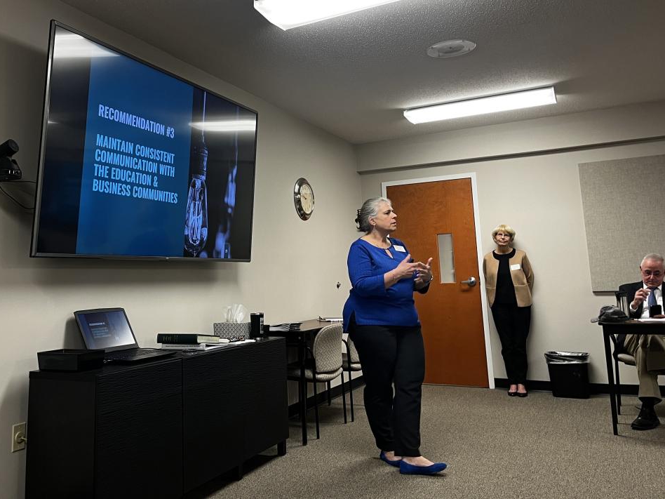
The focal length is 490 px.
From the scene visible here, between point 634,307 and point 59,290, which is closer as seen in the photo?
point 59,290

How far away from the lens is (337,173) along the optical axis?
5418 mm

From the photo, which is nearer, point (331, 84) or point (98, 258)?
point (98, 258)

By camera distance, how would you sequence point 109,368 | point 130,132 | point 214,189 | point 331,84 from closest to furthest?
point 109,368 < point 130,132 < point 214,189 < point 331,84

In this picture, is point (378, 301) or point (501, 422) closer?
point (378, 301)

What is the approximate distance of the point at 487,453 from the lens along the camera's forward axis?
3.06m

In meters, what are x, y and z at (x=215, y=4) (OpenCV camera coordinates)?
(-0.64, -1.35, 2.73)

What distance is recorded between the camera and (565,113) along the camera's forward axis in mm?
4915

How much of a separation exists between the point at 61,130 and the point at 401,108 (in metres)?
3.07

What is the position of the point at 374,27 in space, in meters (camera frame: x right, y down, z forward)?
(0.26, -1.37, 3.05)

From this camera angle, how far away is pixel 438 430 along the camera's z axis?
11.8 feet

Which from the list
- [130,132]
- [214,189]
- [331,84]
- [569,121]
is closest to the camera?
[130,132]

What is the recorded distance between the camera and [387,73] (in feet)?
12.3

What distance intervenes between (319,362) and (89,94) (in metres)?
2.24

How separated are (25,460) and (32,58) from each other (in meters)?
1.93

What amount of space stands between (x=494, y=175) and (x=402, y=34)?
2571 millimetres

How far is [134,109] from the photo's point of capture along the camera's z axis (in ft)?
8.82

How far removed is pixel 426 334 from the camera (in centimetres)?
543

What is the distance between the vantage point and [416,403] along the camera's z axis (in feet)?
8.98

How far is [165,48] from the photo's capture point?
127 inches

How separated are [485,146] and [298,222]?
2.20 meters

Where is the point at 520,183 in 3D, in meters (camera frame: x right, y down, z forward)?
(1.98, -0.69, 5.18)

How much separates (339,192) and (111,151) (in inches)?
123
